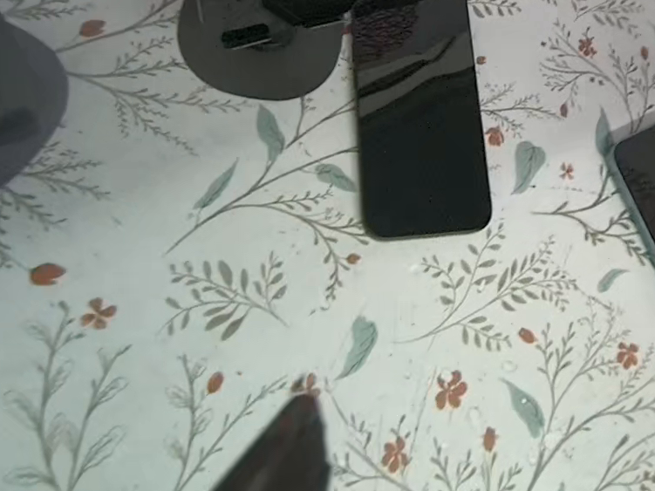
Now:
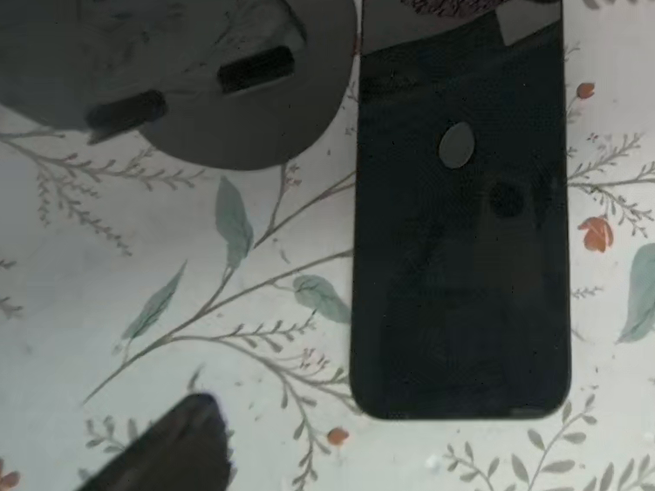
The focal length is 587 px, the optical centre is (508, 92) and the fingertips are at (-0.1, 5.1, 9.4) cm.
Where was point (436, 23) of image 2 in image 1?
[398, 18]
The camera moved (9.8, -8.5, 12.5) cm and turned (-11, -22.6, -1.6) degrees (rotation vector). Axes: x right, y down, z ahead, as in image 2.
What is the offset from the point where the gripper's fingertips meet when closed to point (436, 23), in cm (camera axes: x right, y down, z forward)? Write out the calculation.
Match in image 1: (398, 18)
Lens distortion: small
With the camera's turn undone = (398, 18) rotated by (11, 22.6, 1.6) degrees = (638, -103)
Parallax in x = 638 - 436 = 202 px
Pixels from centre = 638 - 508 = 130 px
Depth = (focal length × move right - pixels from centre × move ahead) / parallax = (587 × 9.8 - 130 × 12.5) / 202 = (5752.6 - 1625) / 202 = 4127.6 / 202 = 20.4 cm
Right of the camera = (x - centre x) × depth / focal length = (436 - 508) × 20.4 / 587 = -2.5 cm
Down from the camera = (y - centre y) × depth / focal length = (23 - 92) × 20.4 / 587 = -2.4 cm
Offset = (right, down, depth) - fingertips = (-2.5, -2.4, 20.4) - (-0.1, 5.1, 9.4) = (-2.4, -7.5, 11.0) cm
Would closing now pinch that exact spot? no
